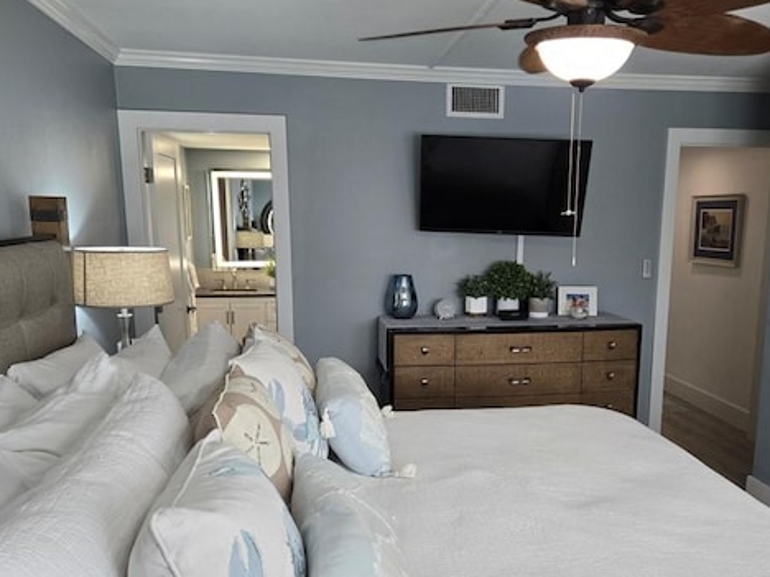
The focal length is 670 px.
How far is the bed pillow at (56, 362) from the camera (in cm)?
183.4
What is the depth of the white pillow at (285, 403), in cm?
198.2
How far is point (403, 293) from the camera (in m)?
4.098
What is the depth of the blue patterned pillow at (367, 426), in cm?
210.0
